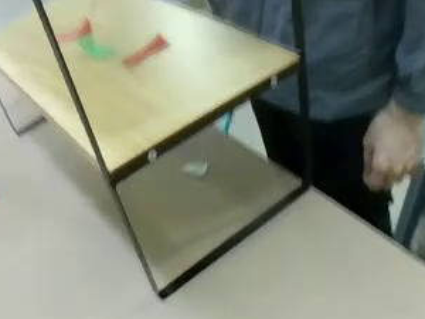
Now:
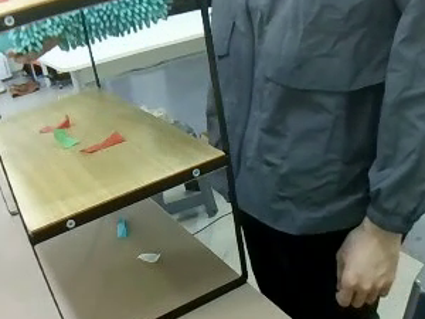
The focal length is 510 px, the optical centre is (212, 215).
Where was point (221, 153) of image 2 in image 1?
[296, 56]
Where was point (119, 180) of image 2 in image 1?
[190, 97]
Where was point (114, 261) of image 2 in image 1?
[156, 175]
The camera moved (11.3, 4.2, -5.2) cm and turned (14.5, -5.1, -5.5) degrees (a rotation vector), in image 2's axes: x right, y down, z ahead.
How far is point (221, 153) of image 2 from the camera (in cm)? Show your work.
In image 1: (296, 56)
Lens distortion: too large to triangulate
Depth by eye ~ 49.6 cm
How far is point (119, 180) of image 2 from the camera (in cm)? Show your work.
In image 1: (190, 97)
Lens distortion: small
Without the rotation = (190, 97) rotated by (-14.5, 5.1, 5.5) degrees = (241, 229)
Shift in x = 241 - 119 = 122 px
Pixels from centre = 241 - 212 = 29 px
Depth = (focal length * move right - pixels from centre * move ahead) / shift = (510 * 11.3 - 29 * (-5.2)) / 122 = (5763 - (-150.8)) / 122 = 5913.8 / 122 = 48.5 cm
